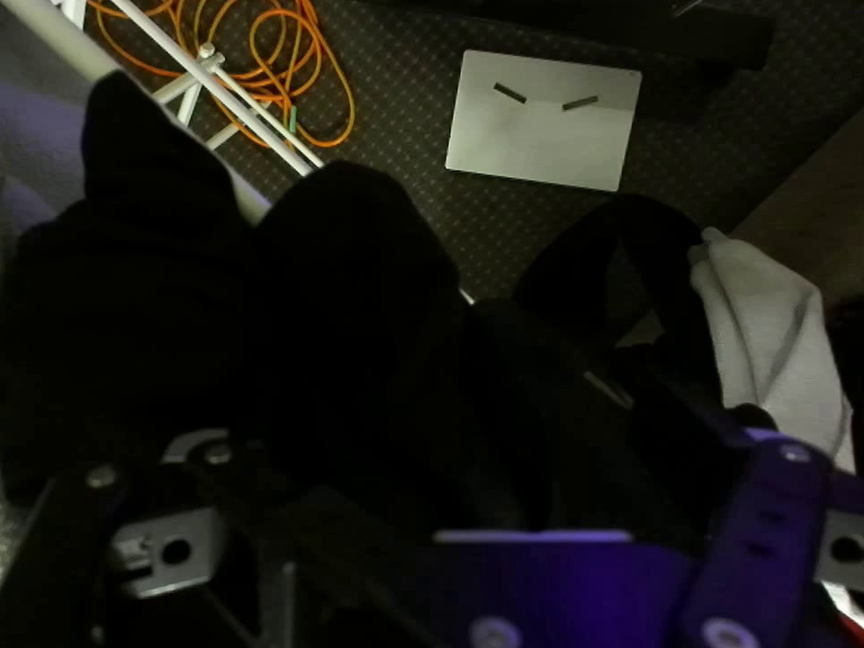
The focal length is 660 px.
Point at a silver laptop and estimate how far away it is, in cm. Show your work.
Pixel: (540, 121)
Opposite edges: (453, 108), (630, 132)
Span in pixels = √((630 − 453)² + (132 − 108)²) = 179 px
Physical span ≈ 30.0 cm
Distance from the camera = focal length × physical span ÷ span in pixels = 660 × 30.0 ÷ 179 = 110.6 cm
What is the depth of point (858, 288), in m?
0.70
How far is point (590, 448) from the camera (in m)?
0.17
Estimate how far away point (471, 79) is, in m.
1.12
